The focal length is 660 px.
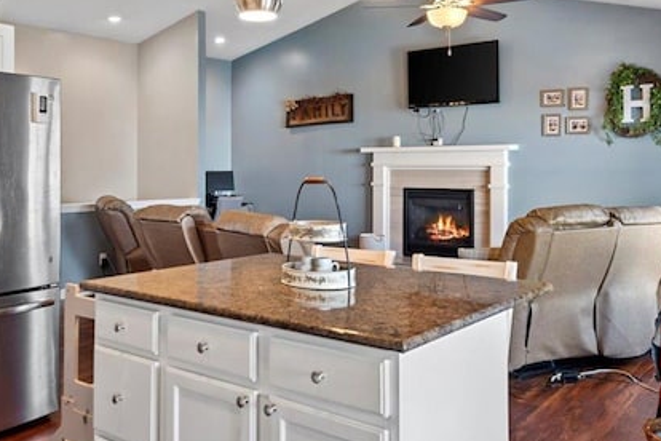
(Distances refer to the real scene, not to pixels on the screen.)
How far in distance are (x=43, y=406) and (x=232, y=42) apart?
613cm

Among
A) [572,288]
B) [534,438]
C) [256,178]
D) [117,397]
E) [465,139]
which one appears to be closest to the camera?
[117,397]

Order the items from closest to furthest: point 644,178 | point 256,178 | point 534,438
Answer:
point 534,438
point 644,178
point 256,178

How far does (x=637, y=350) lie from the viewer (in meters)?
4.26

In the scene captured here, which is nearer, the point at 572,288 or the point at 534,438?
the point at 534,438

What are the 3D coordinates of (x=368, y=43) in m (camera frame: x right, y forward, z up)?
(0.46, 7.99, 2.18)

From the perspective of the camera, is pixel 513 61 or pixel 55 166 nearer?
pixel 55 166

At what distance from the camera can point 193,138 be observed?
7.47 meters

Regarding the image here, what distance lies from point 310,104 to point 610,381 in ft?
17.9

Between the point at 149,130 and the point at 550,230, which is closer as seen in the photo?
the point at 550,230

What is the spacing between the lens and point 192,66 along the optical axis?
7.40 m

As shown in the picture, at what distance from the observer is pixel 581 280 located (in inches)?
154

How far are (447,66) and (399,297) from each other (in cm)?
579

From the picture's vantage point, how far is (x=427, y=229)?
764 cm

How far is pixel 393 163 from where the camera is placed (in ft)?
25.2

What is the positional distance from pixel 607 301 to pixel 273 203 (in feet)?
18.2

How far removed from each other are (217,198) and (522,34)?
4134 millimetres

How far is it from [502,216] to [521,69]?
5.12 feet

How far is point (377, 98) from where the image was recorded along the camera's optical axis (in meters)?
7.93

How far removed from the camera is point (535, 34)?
672cm

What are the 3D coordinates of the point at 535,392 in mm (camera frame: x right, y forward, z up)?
(1159, 3792, -966)

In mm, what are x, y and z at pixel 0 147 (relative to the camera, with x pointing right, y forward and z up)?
(-1557, 3061, 344)

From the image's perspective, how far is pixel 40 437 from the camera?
321 centimetres
